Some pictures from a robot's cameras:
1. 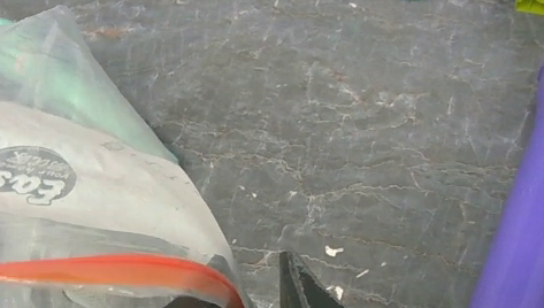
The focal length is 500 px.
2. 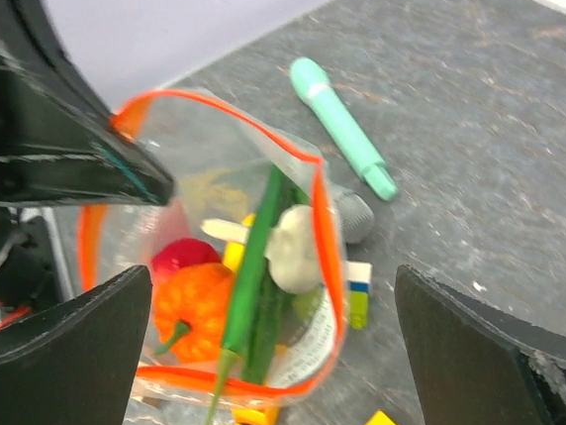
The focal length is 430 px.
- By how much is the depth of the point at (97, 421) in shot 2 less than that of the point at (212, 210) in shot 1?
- 229 millimeters
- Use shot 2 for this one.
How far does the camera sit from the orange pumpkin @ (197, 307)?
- 314 millimeters
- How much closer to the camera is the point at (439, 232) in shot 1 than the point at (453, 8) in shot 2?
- 341 millimeters
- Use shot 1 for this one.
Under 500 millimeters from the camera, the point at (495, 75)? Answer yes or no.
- yes
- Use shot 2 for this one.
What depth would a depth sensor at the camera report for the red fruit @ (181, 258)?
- 346 millimeters
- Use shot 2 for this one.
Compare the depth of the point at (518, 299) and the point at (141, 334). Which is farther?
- the point at (518, 299)
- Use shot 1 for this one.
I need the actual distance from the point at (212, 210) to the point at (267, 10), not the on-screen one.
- 161 millimeters
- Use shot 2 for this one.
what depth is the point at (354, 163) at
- 466 millimeters
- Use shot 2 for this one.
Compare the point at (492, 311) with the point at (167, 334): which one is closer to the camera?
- the point at (492, 311)
